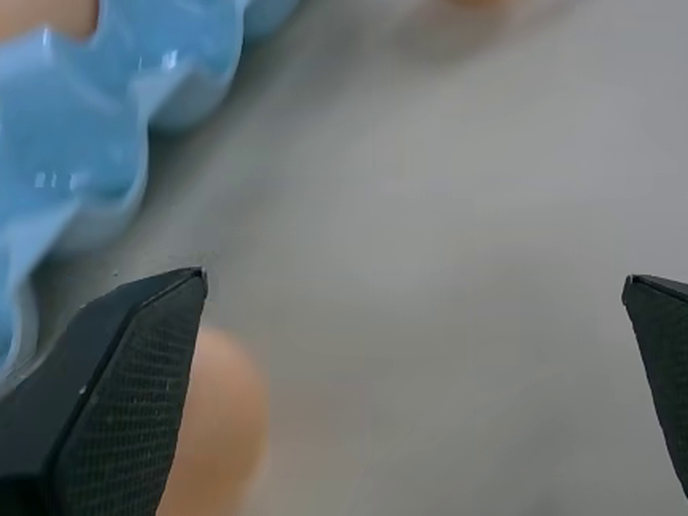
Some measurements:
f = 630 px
> How far back from the lens is the spot at pixel (432, 32)? No need to be exact.
About 22 centimeters
> So how far away from us is the spot at pixel (129, 10) in this picture? No need to be exact.
About 19 centimeters
> Compare the spot at pixel (69, 67) with the spot at pixel (366, 29): which one is closer to the camera?
The spot at pixel (69, 67)
> Would you say the spot at pixel (315, 62) is behind the spot at pixel (35, 370), depth-wise, from the camera's view? Reply YES or NO.
YES
> How far is the spot at pixel (131, 362) from me, looking through this camera? No need to be exact.
About 7 centimeters
> what's the real distance the spot at pixel (129, 10) to the spot at pixel (69, 67)
No need to be exact.
About 3 centimeters
> Measure the spot at pixel (432, 32) to the spot at pixel (131, 362), straight line. No need to be exact.
About 18 centimeters
> Measure how far the spot at pixel (35, 370) and the spot at pixel (366, 29) are from each other. No need to be exact.
About 19 centimeters
